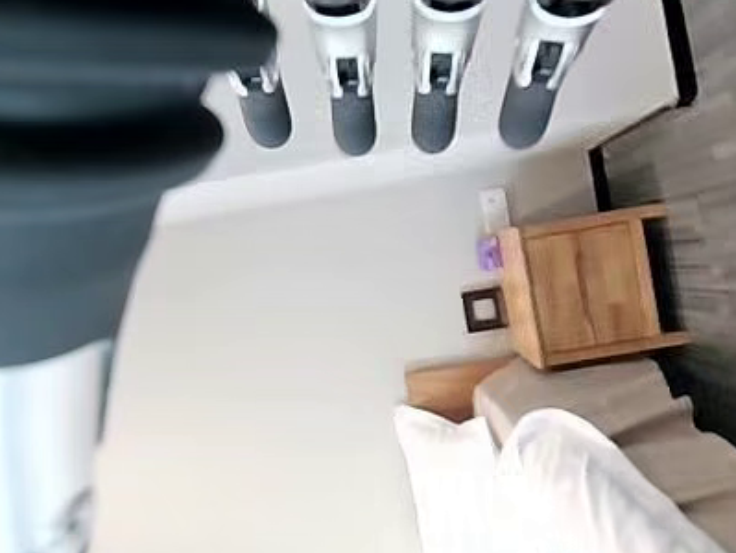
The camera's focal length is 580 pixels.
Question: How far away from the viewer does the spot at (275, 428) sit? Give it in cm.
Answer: Somewhere near 166.8 centimetres.

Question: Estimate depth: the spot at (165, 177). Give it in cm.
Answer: It's roughly 7.0 centimetres from the lens.

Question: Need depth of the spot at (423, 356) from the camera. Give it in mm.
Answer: The depth is 1631 millimetres.

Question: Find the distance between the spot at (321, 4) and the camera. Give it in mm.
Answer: It's 125 millimetres away.

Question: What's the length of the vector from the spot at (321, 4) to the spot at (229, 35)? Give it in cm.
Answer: Roughly 6.9 centimetres in a straight line.

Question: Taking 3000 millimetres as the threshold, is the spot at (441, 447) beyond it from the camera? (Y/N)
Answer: N

